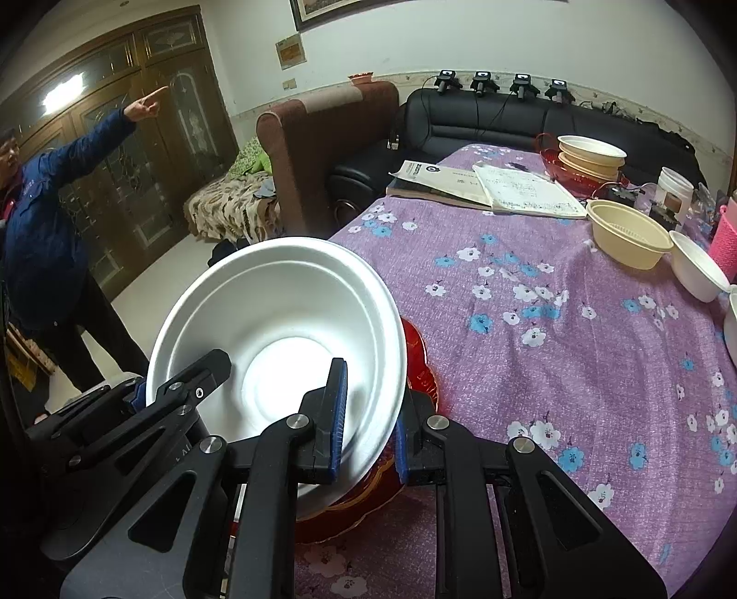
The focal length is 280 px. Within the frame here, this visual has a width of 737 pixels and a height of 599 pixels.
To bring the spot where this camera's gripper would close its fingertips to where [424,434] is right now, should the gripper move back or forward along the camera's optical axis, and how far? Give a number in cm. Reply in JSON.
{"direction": "back", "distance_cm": 5.2}

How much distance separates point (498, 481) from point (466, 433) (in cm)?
1.9

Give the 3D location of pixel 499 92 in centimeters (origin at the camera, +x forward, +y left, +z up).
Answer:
(115.1, -76.4, 118.1)

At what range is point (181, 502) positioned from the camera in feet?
0.161

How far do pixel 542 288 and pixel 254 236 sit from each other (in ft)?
5.503

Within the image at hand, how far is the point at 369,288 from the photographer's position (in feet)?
0.389

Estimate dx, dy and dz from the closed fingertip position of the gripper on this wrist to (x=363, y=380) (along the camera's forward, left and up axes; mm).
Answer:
(2, 2, -1)

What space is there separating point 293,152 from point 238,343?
1.215m

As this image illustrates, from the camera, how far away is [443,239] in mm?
343

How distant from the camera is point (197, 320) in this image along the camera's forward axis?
0.145m

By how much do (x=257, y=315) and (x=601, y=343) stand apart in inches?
11.37

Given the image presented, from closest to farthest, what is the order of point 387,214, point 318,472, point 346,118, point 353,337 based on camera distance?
point 318,472
point 353,337
point 387,214
point 346,118

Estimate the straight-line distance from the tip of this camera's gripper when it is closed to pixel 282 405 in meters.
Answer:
0.052

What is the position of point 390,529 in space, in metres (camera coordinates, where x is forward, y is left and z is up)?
(0.132, -0.016, -0.141)

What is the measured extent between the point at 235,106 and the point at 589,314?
11.495 ft

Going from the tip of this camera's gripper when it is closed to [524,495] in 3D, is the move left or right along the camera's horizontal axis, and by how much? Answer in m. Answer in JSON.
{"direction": "right", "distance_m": 0.038}

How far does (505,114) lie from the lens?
3.533ft

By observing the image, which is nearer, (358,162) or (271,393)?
(271,393)

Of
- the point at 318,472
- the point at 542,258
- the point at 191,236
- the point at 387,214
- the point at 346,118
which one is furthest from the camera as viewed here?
the point at 191,236

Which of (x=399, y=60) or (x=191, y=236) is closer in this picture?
(x=399, y=60)

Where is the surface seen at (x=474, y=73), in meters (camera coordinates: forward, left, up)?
(1.169, -0.646, 1.334)

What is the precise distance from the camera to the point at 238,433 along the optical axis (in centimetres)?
13.3

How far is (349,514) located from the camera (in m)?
0.117

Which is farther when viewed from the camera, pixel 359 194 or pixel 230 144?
pixel 230 144

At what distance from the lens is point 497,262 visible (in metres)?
0.295

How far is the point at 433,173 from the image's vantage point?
460mm

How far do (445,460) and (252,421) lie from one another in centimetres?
11.6
